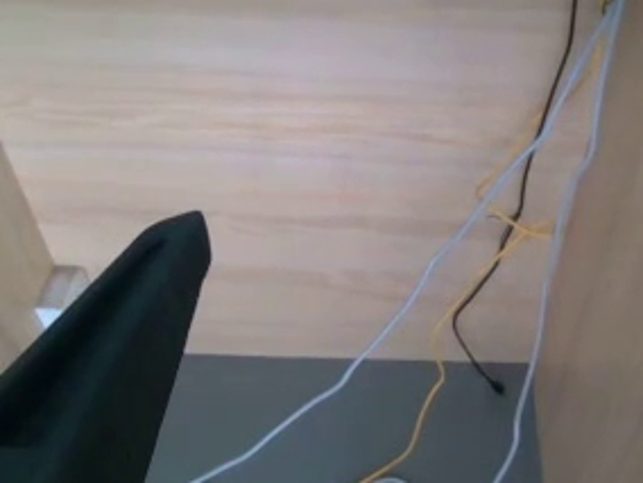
distance from camera to point 562,123?
1) 90.8 cm 2) 147.6 cm
=> 1)
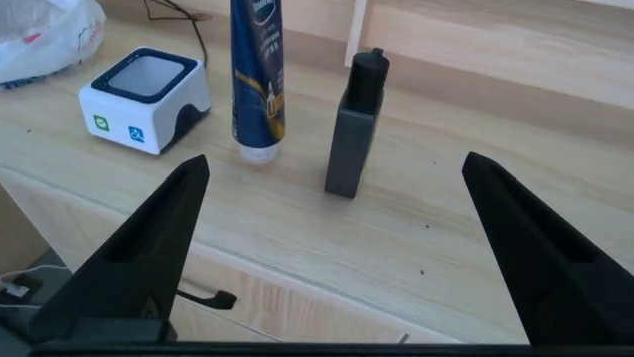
distance from camera to point 372,84?
1) 52.6 cm 2) 26.5 cm
=> 2)
